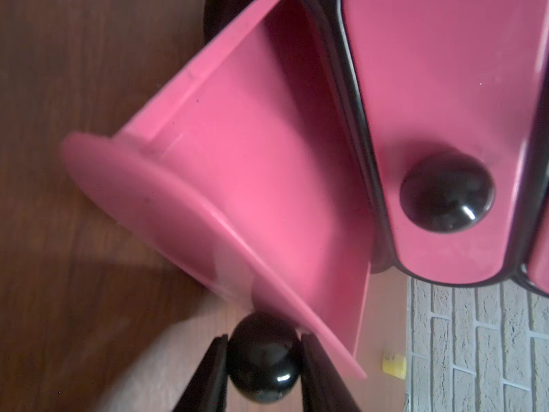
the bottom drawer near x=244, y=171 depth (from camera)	0.09 m
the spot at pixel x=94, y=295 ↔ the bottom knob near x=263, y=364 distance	0.06 m
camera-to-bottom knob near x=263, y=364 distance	0.07 m
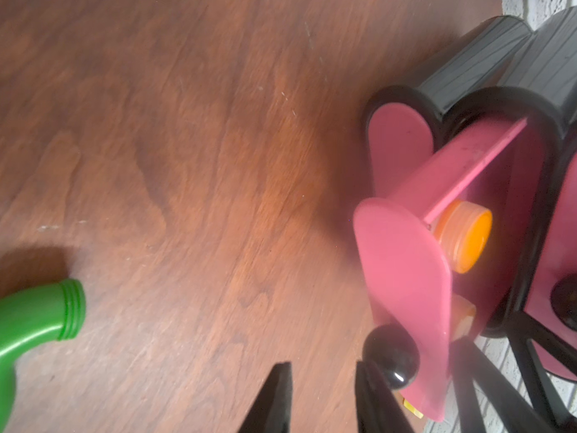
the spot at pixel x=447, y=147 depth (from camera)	0.13 m
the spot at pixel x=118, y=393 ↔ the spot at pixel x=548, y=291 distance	0.24 m
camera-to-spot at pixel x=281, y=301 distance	0.20 m
